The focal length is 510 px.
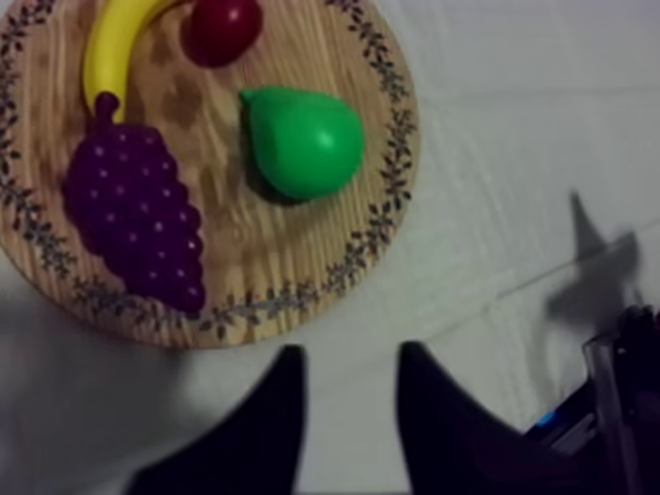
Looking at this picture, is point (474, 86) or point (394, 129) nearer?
point (394, 129)

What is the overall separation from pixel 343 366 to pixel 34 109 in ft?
0.912

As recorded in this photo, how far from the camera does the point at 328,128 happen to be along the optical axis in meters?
0.298

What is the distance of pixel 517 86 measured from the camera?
18.46 inches

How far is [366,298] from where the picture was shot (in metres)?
0.371

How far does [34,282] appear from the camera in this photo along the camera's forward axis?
27.3cm

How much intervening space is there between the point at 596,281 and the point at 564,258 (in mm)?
55

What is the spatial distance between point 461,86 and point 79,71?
321 mm

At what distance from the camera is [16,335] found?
0.901 ft

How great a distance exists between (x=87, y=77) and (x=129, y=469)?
251 mm

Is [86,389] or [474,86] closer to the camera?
[86,389]

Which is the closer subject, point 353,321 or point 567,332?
point 353,321

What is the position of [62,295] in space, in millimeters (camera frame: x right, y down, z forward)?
(-164, 29, 280)

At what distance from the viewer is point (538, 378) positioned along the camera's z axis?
16.89 inches

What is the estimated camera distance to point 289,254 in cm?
34.5

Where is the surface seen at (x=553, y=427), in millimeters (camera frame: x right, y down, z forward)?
(212, 171, 429)

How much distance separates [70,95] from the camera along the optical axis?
0.301m
